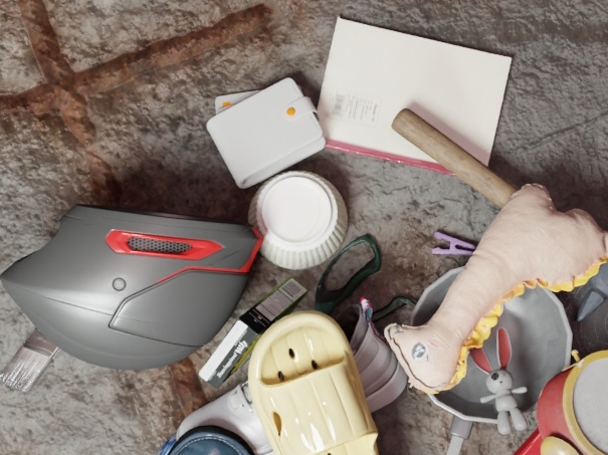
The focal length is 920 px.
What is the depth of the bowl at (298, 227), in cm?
103.4
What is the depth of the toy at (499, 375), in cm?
96.6
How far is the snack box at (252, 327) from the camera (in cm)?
97.5
